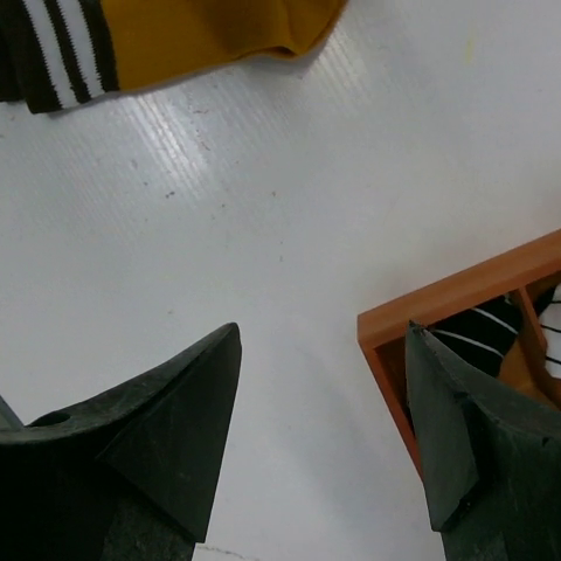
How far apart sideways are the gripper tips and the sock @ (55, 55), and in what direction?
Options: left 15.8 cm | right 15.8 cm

left 15.8 cm

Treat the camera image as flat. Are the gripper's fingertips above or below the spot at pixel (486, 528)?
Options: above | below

above

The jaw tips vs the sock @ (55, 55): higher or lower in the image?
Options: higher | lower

lower

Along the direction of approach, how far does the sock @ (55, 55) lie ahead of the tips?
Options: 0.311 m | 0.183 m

0.183 m

